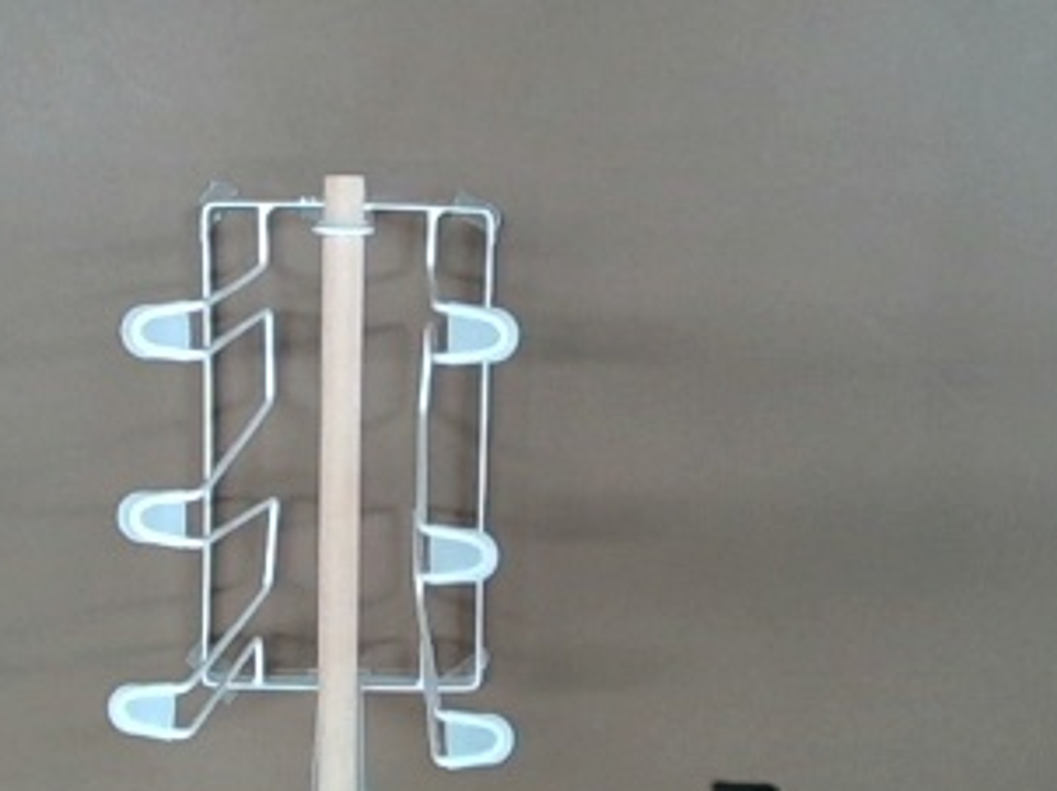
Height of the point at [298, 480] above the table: 0.0 centimetres
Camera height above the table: 62.8 centimetres
